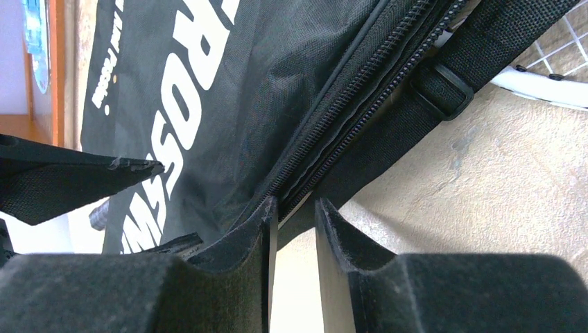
Question: How do the spot at pixel (331, 164) and the spot at pixel (455, 71) compare, which is closer to the camera?
Answer: spot at pixel (455, 71)

Question: At what distance from the camera does the spot at pixel (211, 248) appear? (Unit: metres) Just the number.
Answer: 0.085

Question: What's the as-the-crow-flies distance from the spot at pixel (211, 248) to the spot at pixel (199, 199)? (Unit: metres) Just the number.
Answer: 0.121

Question: Which has the lower depth value, the spot at pixel (127, 96) or the spot at pixel (199, 199)?
Answer: spot at pixel (199, 199)

Question: Estimate the camera's range to the spot at pixel (483, 154). (Unit: metres) Just the number.
Answer: 0.117

Question: Taking 0.2 metres as the threshold, is the spot at pixel (563, 116) beyond it from the camera? Write 1 for yes and 0 for no.
Answer: 0

Question: For the log: distance between the spot at pixel (455, 71) and the spot at pixel (483, 154)? (Unit: metres) Just the number.
Answer: 0.034

